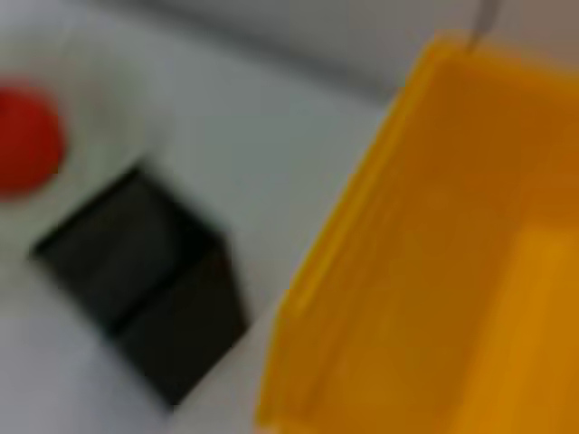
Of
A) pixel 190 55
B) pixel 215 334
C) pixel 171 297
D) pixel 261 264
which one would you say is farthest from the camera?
pixel 190 55

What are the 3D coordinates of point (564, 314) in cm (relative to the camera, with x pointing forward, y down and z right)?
(33.8, 5.9, 16.4)

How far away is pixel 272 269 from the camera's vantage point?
14.39 inches

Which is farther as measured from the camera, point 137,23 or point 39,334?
point 137,23

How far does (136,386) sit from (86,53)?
0.29m

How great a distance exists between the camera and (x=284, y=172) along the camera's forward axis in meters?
0.40

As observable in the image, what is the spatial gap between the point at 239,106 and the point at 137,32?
0.12 meters

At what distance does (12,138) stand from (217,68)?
0.547ft

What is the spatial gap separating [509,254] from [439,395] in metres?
0.11

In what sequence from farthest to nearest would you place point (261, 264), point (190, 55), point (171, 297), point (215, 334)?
point (190, 55), point (261, 264), point (215, 334), point (171, 297)

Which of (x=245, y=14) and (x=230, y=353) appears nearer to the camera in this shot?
(x=230, y=353)

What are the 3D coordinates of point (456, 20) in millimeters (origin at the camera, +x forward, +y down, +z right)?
(415, -149, 121)

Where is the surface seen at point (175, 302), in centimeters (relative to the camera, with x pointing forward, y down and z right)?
(26.2, 4.0, -5.7)

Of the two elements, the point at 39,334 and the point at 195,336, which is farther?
the point at 39,334

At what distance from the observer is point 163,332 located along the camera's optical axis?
0.27m

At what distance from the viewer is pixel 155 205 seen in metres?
0.29

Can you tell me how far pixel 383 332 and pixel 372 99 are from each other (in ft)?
0.63

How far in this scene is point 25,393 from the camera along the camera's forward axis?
1.087 ft

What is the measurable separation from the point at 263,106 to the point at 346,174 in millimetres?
92

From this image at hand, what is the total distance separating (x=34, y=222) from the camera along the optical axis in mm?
392

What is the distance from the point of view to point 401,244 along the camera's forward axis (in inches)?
14.47

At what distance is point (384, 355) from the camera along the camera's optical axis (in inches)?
12.97

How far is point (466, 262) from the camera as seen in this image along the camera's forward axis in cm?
35.9
